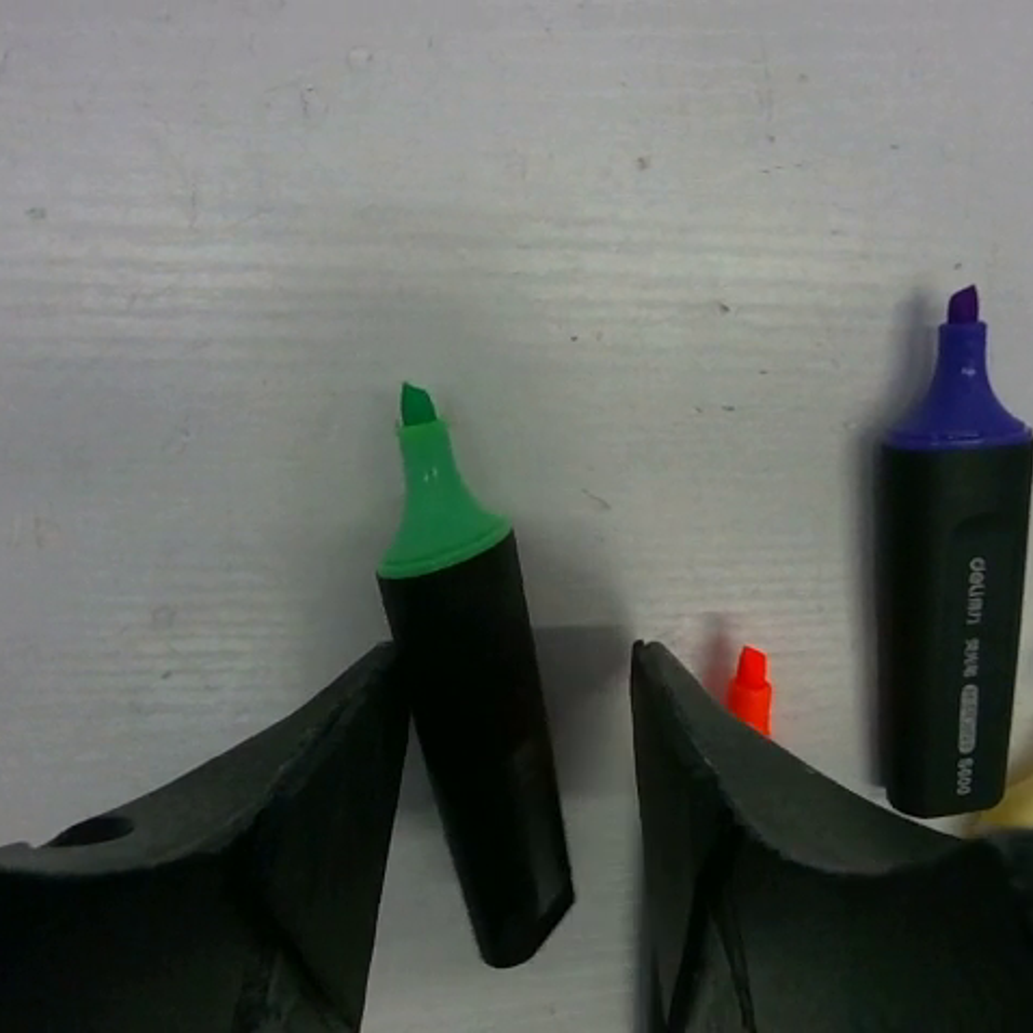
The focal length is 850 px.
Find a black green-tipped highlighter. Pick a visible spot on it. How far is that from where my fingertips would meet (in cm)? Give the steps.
Where the fingertips would meet: at (530, 660), depth: about 14.8 cm
Black green-tipped highlighter: at (450, 567), depth: about 12.5 cm
Ahead = object depth - fingertip depth = 12.5 - 14.8 = -2.3 cm
Right of the fingertips: about -1.1 cm
Down from the fingertips: about -1.8 cm
Straight-line distance = sqrt(ahead^2 + right^2 + down^2) = sqrt((-2.3)^2 + (-1.1)^2 + (-1.8)^2) = 3.1 cm
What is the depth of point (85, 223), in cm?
13.2
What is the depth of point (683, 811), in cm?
8.4
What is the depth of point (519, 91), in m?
0.137
